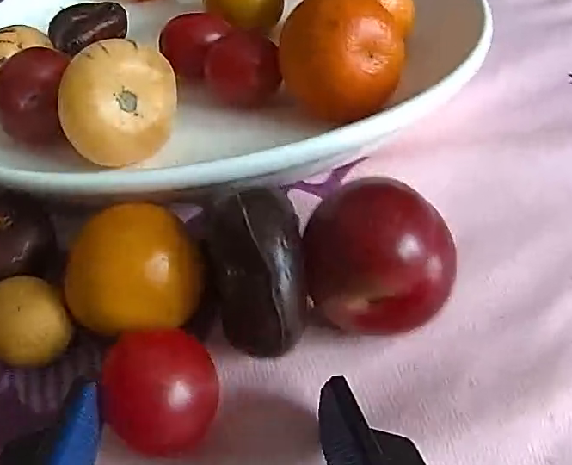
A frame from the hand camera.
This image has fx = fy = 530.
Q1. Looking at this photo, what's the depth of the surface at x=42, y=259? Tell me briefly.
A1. Roughly 15.6 centimeters from the viewpoint.

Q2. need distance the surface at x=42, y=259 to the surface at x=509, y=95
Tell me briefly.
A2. Straight line: 19.8 centimeters.

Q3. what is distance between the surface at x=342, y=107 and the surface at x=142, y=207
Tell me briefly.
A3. My estimate is 7.9 centimeters.

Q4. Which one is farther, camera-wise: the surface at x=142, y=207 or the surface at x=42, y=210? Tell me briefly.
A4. the surface at x=42, y=210

